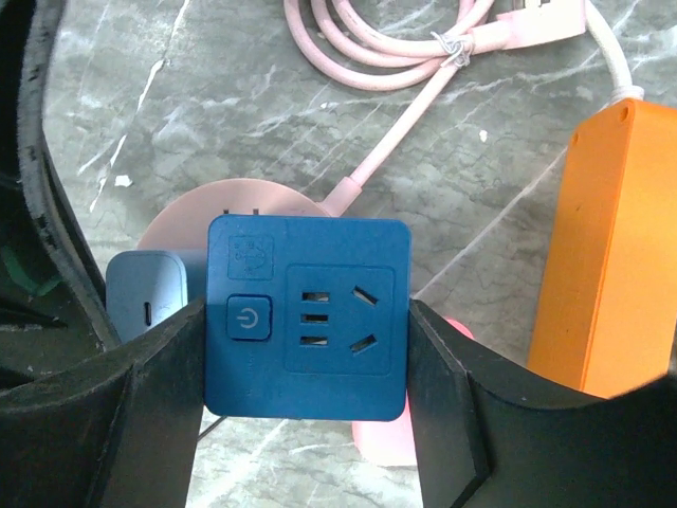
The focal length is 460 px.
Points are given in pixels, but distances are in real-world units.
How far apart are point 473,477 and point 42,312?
11.0 centimetres

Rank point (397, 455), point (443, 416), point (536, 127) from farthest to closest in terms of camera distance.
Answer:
1. point (536, 127)
2. point (397, 455)
3. point (443, 416)

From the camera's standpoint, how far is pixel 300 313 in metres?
0.13

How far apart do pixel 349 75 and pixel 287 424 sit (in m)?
0.17

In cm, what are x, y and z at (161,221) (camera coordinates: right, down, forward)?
(-7.4, -1.4, 19.1)

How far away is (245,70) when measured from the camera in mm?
225

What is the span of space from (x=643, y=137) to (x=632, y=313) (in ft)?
0.22

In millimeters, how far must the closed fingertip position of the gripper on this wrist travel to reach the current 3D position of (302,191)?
89

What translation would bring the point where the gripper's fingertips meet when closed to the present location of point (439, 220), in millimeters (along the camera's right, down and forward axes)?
(58, -34, 75)

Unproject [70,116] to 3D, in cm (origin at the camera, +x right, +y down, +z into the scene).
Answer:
(-13.3, -6.8, 22.3)

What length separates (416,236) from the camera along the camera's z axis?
0.22 m

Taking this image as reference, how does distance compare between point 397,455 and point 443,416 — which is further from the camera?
point 397,455

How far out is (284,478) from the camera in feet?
0.72

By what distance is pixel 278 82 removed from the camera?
22.5 centimetres

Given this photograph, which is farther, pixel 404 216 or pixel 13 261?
pixel 404 216

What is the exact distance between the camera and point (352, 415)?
0.13 m

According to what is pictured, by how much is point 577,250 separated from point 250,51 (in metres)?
0.18

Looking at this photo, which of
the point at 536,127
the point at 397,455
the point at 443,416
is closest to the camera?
the point at 443,416

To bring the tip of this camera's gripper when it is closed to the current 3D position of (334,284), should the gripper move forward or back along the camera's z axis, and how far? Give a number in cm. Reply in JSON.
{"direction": "back", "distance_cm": 1.8}

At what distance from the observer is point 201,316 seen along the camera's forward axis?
5.14 inches

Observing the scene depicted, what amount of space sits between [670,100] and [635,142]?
79mm

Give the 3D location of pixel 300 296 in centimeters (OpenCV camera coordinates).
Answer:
(-1.1, 1.2, 13.1)

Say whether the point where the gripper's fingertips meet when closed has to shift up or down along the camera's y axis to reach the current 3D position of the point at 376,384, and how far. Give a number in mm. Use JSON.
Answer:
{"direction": "down", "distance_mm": 19}

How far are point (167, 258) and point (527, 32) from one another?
197 millimetres

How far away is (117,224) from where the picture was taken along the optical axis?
0.728 ft

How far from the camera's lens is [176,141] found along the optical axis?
0.733 feet

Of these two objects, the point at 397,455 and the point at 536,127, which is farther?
the point at 536,127
